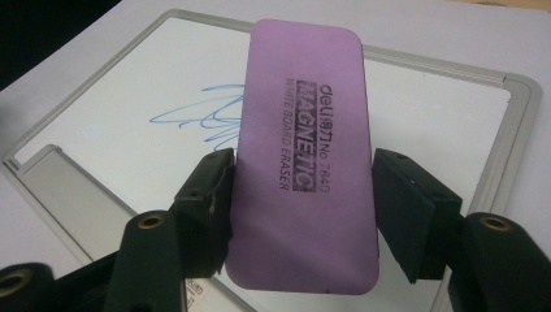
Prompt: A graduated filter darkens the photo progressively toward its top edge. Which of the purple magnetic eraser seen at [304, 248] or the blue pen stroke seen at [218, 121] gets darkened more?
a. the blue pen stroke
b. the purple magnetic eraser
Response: a

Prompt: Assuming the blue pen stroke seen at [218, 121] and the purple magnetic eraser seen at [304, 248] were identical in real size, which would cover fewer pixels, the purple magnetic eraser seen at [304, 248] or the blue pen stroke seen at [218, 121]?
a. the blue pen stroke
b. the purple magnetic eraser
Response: a

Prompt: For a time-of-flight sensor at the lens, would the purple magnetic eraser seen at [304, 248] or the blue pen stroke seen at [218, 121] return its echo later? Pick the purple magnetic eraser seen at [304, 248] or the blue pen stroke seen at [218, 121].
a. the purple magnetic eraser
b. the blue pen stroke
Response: b

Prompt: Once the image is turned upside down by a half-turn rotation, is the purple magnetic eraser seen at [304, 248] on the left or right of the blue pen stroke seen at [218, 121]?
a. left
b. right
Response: a

